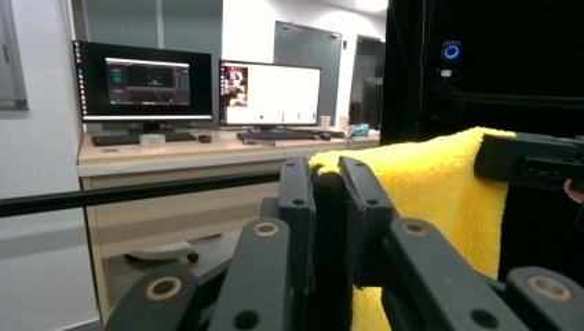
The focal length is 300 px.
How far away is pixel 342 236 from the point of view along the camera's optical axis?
8.8 cm

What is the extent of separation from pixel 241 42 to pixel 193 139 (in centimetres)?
339.8

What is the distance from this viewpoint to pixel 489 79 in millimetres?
1277

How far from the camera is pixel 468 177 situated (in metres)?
0.160

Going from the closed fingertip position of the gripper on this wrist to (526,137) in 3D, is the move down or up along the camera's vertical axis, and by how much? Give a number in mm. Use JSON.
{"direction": "up", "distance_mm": 22}

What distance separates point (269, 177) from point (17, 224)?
0.865m

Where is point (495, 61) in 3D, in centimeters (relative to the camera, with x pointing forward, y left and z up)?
(124.5, -85.2, 43.8)

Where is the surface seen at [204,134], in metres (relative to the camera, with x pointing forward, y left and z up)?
(1.494, 0.439, 0.156)

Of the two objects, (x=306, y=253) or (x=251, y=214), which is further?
(x=251, y=214)

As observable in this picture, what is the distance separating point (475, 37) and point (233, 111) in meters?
1.227

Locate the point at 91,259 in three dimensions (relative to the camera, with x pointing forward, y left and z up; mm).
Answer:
(1165, 790, -370)

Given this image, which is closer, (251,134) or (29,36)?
(29,36)

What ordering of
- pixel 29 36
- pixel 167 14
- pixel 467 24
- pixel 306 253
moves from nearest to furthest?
1. pixel 306 253
2. pixel 29 36
3. pixel 467 24
4. pixel 167 14

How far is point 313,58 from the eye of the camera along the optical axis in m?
5.154

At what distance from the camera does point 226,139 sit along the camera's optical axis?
1.543m

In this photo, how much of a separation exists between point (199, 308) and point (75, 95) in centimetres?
153.5

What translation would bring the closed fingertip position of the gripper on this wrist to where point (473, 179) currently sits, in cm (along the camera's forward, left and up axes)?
(4.9, -8.9, 0.0)

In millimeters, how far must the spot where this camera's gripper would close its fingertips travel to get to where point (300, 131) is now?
1761

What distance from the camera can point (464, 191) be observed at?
0.528 ft

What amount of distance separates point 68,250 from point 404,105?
5.010ft

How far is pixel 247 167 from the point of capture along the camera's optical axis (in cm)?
139.6

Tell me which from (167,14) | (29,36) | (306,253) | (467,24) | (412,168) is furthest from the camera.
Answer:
(167,14)

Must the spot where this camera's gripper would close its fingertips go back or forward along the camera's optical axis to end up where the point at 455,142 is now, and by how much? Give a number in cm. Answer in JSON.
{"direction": "forward", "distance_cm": 4.4}

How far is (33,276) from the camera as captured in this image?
1060 mm

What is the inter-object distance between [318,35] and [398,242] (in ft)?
18.191

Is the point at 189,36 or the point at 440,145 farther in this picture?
the point at 189,36

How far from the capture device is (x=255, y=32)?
448.7 centimetres
